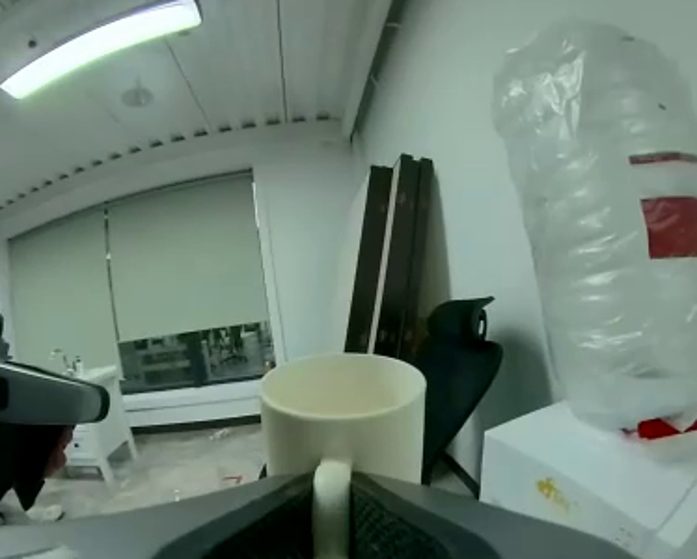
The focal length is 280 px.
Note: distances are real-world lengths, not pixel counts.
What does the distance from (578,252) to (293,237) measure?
2316 mm

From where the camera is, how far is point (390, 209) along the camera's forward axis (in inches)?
51.89

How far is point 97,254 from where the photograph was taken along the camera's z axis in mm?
2224

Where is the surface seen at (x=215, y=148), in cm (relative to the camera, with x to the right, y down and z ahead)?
(-115.1, -120.0, 234.0)

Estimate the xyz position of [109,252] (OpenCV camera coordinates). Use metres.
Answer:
(-2.277, -0.364, 2.261)

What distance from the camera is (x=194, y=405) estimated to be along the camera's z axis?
2130 mm

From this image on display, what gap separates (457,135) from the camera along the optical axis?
3.703 ft

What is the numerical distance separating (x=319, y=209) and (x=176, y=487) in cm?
236.9

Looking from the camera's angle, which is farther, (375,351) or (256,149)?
(256,149)

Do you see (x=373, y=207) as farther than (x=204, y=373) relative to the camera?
No

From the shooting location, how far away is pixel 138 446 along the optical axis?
68.70 inches

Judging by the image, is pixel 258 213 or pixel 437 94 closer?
pixel 437 94

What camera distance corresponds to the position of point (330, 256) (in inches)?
96.81

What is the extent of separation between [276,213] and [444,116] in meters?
1.629

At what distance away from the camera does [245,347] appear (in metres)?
2.428

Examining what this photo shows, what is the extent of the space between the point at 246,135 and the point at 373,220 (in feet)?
5.837

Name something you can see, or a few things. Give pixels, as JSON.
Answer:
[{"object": "cup", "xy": [345, 412]}]

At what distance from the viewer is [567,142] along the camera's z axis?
0.258 meters
